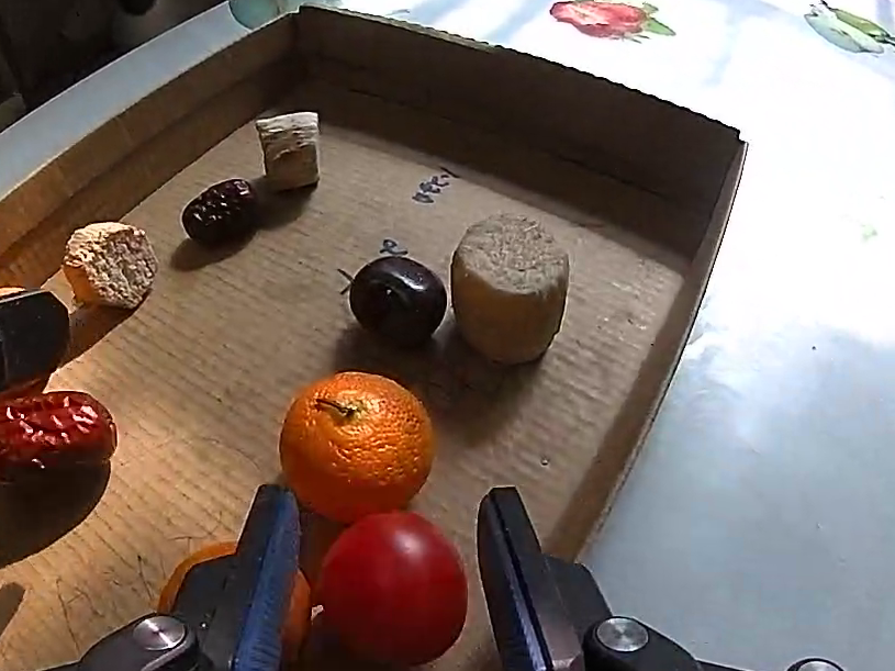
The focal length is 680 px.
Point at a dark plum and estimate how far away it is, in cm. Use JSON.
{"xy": [399, 297], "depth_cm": 18.2}
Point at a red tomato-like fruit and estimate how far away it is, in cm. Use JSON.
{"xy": [393, 588], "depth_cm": 11.8}
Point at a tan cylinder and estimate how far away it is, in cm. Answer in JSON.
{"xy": [511, 286], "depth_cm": 16.7}
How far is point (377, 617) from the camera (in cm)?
11.7
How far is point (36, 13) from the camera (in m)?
1.623
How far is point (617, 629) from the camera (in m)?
0.077
